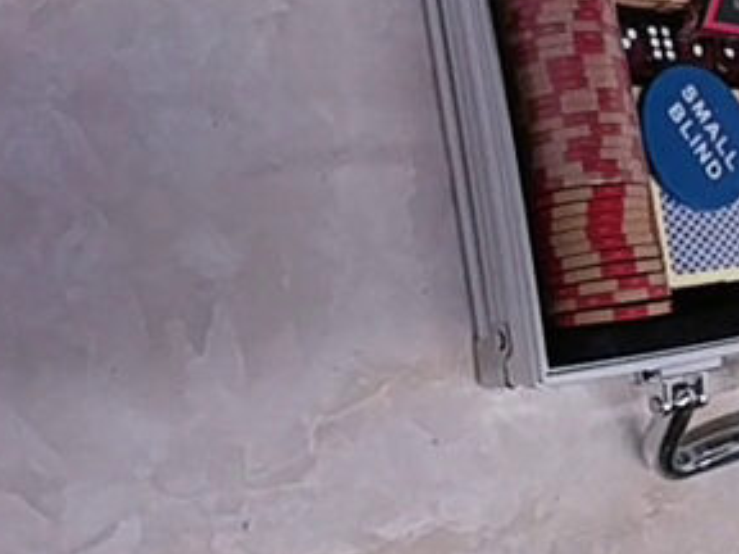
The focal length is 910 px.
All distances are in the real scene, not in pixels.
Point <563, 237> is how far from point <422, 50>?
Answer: 7.7 cm
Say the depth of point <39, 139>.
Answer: 22.7 cm
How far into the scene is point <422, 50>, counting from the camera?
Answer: 27.4 cm
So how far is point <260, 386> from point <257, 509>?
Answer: 3.3 cm
